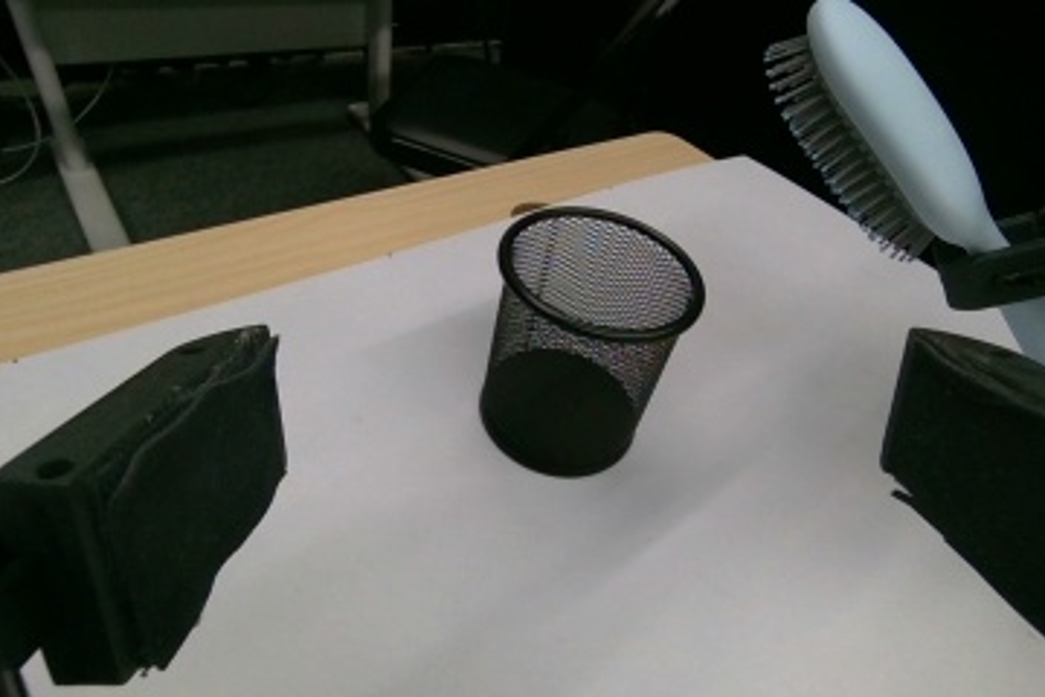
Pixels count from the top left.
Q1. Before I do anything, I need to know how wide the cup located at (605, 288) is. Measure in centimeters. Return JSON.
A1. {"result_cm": 7.5}

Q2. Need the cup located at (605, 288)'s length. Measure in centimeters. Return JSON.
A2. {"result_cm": 12.7}

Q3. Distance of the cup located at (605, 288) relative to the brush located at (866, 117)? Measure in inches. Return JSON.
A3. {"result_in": 5.3}

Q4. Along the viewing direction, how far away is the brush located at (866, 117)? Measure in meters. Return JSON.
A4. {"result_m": 0.243}

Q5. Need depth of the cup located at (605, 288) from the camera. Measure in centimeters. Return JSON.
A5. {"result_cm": 31.9}

